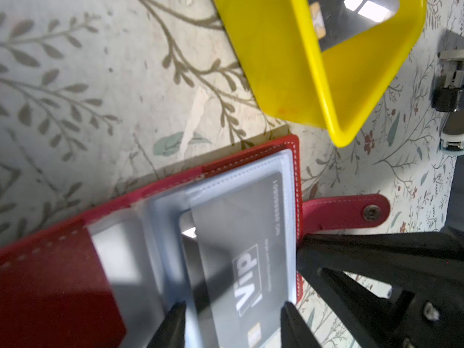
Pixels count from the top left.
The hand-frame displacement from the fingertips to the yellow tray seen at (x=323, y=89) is 3 centimetres to the right, 8 centimetres up and 1 centimetre forward.
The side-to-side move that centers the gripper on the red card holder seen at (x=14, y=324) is 5 centimetres to the left.
